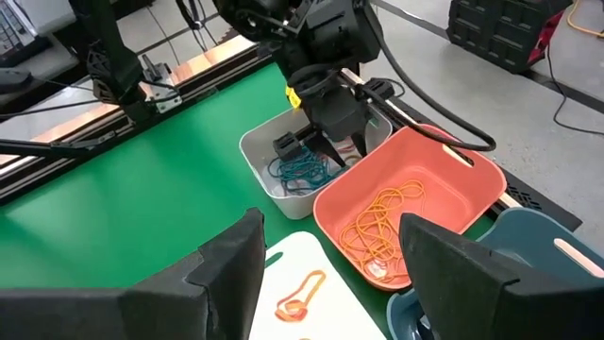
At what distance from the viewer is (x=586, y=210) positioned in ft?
3.905

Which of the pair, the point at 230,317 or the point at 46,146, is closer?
the point at 230,317

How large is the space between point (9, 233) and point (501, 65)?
211.3cm

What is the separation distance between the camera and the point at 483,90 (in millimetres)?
1646

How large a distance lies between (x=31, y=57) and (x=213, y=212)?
0.740 meters

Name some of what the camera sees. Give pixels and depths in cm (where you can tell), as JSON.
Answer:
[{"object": "dark slate-blue basket", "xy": [538, 240], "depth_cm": 33.1}, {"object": "coral-orange basket", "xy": [472, 179], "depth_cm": 39.8}, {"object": "light grey basket", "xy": [260, 175]}]

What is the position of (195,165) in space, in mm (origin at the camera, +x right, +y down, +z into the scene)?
(-202, -10, 558)

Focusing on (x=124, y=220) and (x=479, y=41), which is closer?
(x=124, y=220)

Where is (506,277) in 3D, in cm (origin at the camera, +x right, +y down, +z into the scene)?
(4.1, 2.2, 6.2)

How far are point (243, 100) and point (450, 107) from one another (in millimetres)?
1350

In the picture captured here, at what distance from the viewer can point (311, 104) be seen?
39.4cm

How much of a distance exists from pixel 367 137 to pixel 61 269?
0.538 m

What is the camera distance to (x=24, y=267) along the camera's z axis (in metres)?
0.497

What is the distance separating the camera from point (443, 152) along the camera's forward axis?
1.375 feet

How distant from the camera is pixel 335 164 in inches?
19.68

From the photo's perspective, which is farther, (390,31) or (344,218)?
(390,31)

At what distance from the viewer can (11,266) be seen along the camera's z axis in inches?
19.79

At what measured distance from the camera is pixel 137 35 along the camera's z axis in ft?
8.520
